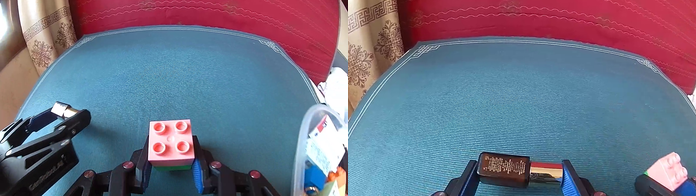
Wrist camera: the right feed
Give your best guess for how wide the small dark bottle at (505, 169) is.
0.022 metres
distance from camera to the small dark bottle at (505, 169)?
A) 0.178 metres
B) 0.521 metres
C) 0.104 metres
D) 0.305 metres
C)
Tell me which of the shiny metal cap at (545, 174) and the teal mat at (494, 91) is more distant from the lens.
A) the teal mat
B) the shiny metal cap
A)
